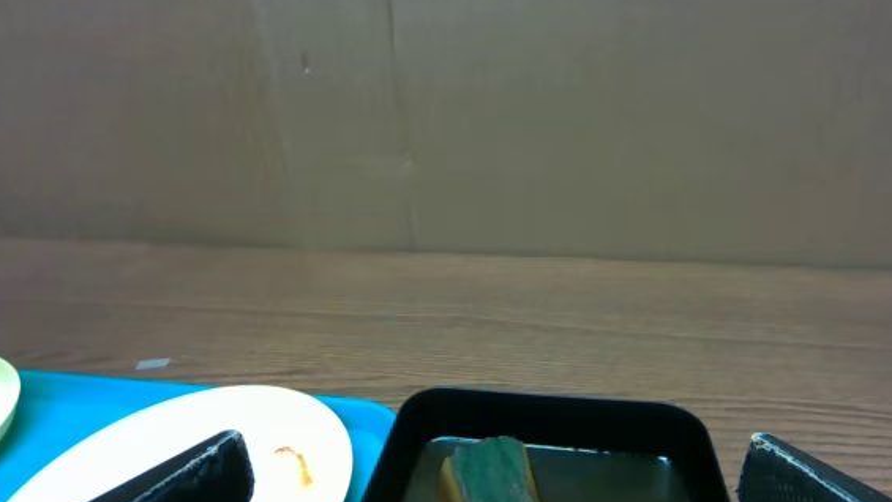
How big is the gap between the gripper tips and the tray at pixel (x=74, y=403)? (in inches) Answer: 17.2 in
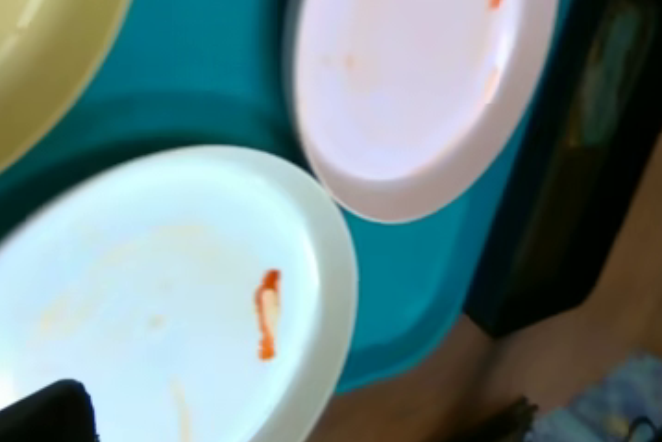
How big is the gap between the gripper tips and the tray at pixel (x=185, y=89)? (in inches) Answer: 6.3 in
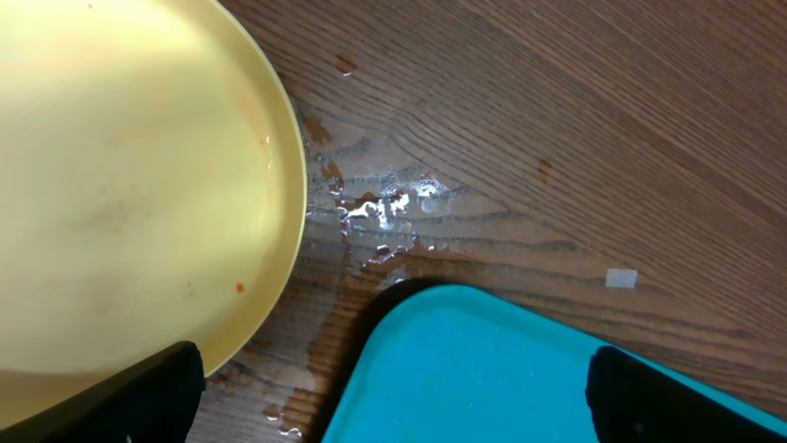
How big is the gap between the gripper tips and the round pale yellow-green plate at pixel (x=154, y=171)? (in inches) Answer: 5.5 in
